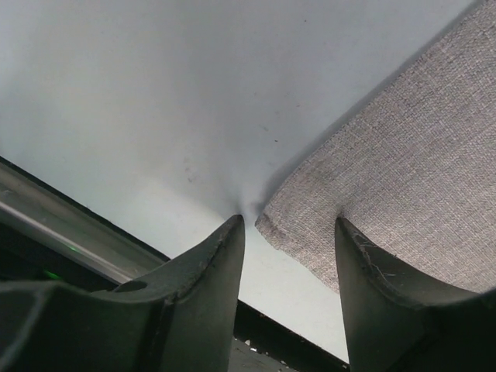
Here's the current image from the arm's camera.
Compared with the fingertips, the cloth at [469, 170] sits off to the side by 7.5 cm right.
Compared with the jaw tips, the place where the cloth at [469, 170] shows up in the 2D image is higher.
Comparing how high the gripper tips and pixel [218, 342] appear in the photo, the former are higher.
